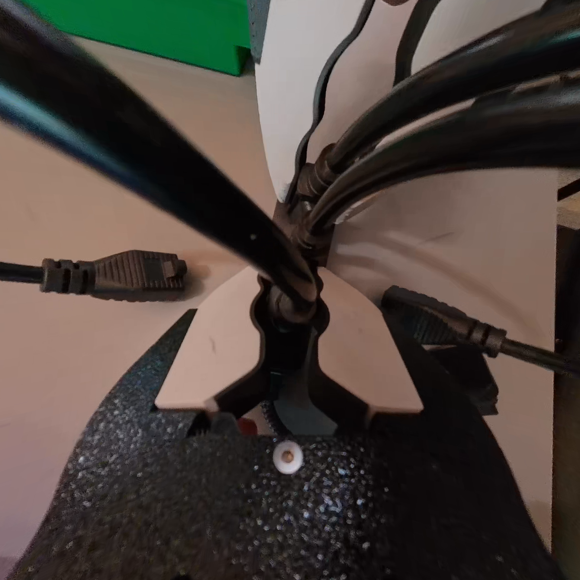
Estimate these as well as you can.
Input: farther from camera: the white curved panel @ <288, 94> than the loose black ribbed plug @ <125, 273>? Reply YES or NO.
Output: NO
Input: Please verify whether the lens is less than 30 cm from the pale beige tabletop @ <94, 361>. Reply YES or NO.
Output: YES
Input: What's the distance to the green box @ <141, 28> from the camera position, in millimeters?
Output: approximately 184 mm
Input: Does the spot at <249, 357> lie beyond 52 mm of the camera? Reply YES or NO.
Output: YES
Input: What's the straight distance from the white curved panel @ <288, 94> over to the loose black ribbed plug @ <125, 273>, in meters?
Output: approximately 0.119 m
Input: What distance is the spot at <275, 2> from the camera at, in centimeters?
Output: approximately 7.0 cm
